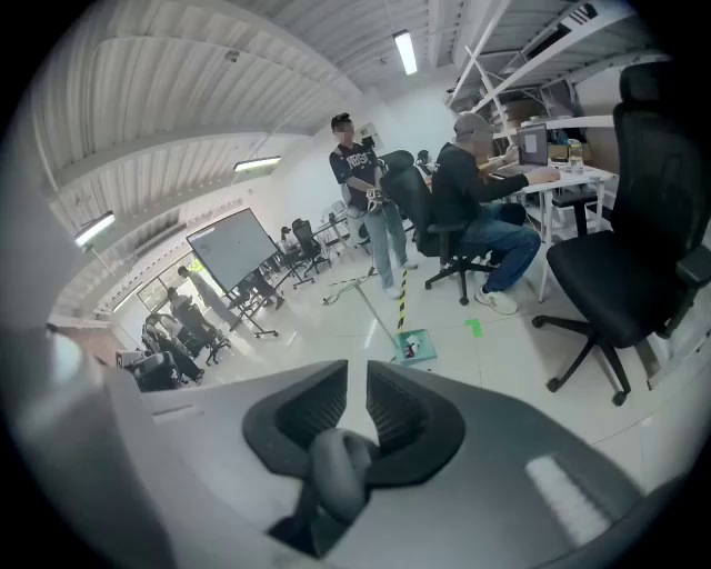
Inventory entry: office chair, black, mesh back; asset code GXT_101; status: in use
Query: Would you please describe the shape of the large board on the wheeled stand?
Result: The board is rectangular.
Query: Determine whether the surface at (300, 236) is positioned at a distance of less than 6 metres from the camera.
Result: Yes.
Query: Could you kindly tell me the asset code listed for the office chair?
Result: GXT_101
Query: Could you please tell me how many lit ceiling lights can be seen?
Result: Three lights
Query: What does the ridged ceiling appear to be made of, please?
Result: Corrugated metal
Query: Measure how far the dustpan at (413, 348) and the surface at (458, 249) are from each other. Report lengths in m. A rough figure will do. Number only.
Result: 0.7
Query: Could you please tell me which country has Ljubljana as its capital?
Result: Slovenia
